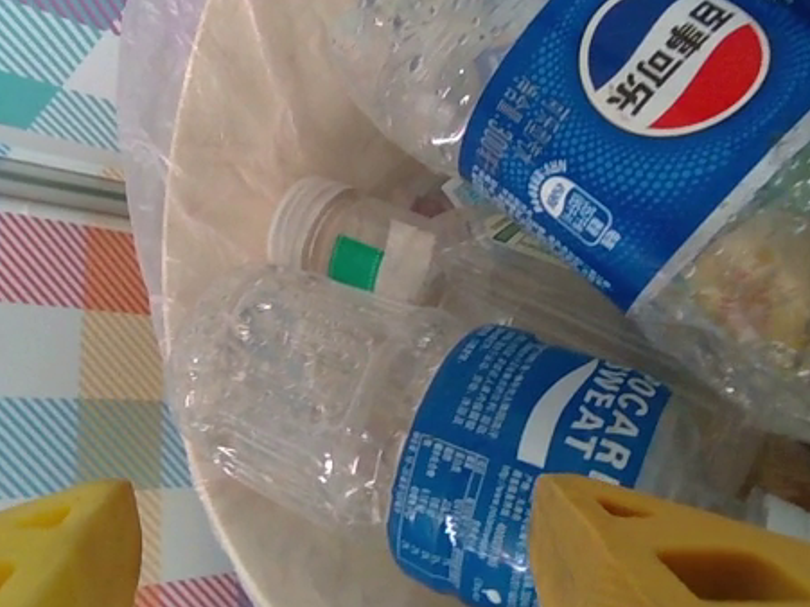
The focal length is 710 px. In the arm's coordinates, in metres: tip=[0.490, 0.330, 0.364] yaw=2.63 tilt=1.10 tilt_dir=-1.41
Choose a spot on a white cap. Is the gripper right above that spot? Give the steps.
White cap: pixel (306, 202)
Where the gripper would land: (729, 494)
Error right in the picture ≈ -0.110 m
Error up in the picture ≈ 0.099 m
Picture right, in the arm's axes = (cos(yaw), sin(yaw)) = (cos(2.63), sin(2.63)) = (-0.872, 0.490)
Picture up, in the arm's axes = (-sin(yaw), cos(yaw)) = (-0.490, -0.872)
Move = error right * picture right + error up * picture up = -0.110 * (-0.872, 0.490) + 0.099 * (-0.490, -0.872) = (0.047, -0.140) m
Goal = tip + move = (0.490, 0.330) + (0.047, -0.140) = (0.537, 0.190) m
Distance to move = sqrt(0.047^2 + (-0.140)^2) = 0.148 m
Lined up (within 0.02 m)? 0.148 >= 0.02, so no
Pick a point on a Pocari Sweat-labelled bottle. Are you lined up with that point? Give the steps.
Pocari Sweat-labelled bottle: pixel (367, 410)
Where the gripper would land: (729, 494)
Error right in the picture ≈ -0.047 m
Error up in the picture ≈ 0.020 m
Picture right, in the arm's axes = (cos(yaw), sin(yaw)) = (cos(2.63), sin(2.63)) = (-0.872, 0.490)
Picture up, in the arm's axes = (-sin(yaw), cos(yaw)) = (-0.490, -0.872)
Move = error right * picture right + error up * picture up = -0.047 * (-0.872, 0.490) + 0.020 * (-0.490, -0.872) = (0.031, -0.040) m
Goal = tip + move = (0.490, 0.330) + (0.031, -0.040) = (0.521, 0.290) m
Distance to move = sqrt(0.031^2 + (-0.040)^2) = 0.051 m
Lined up (within 0.02 m)? 0.051 >= 0.02, so no
